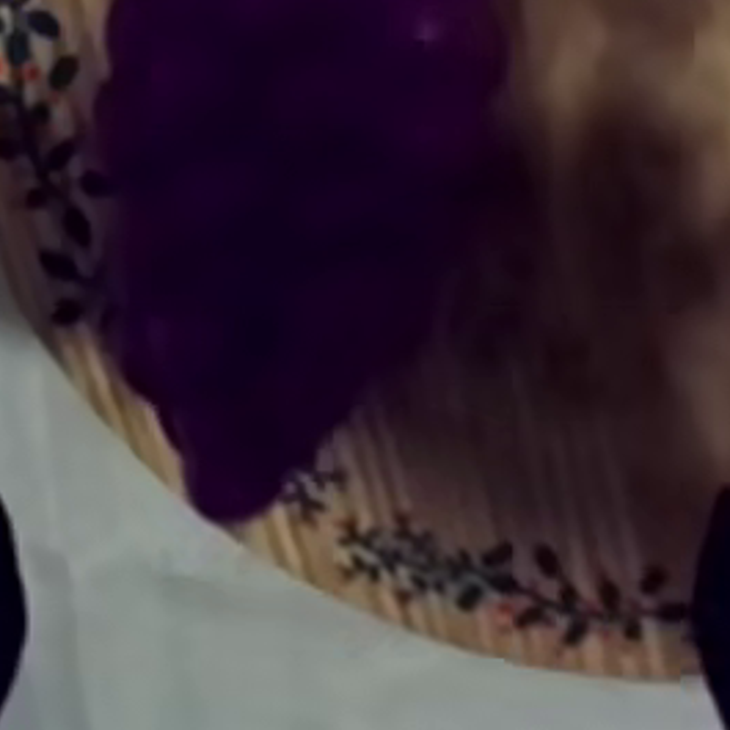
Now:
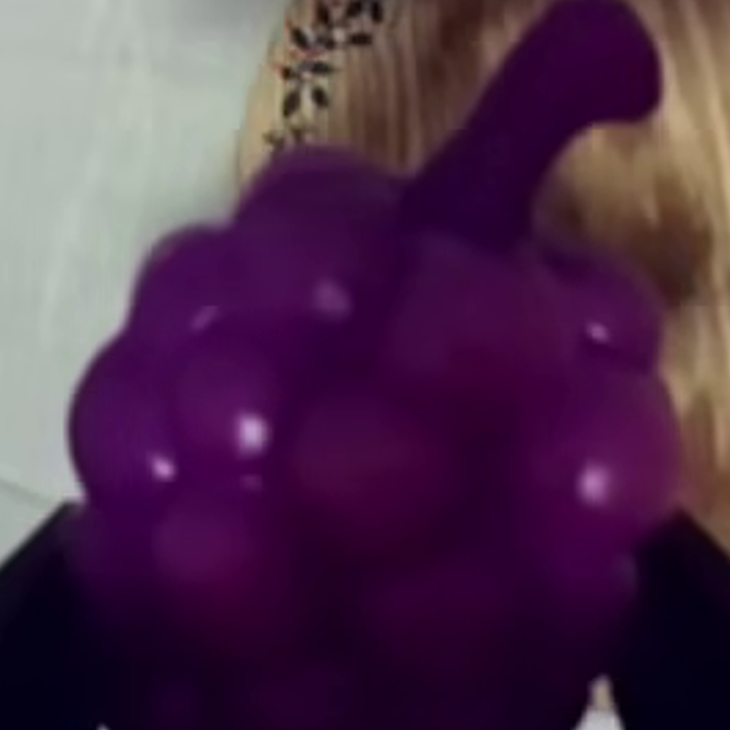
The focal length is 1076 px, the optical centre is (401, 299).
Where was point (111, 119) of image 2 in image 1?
out of view
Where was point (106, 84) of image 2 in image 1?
out of view
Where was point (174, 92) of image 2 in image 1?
out of view
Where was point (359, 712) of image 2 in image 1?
moved
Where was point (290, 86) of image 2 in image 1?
out of view
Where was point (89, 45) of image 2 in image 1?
out of view
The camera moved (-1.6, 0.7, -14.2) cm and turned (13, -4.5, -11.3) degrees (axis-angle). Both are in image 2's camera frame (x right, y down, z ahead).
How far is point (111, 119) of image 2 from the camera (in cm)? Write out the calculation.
In image 1: out of view, so can't triangulate
Estimated depth: about 37.0 cm
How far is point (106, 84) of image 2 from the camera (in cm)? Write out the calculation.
In image 1: out of view, so can't triangulate
Estimated depth: about 36.9 cm
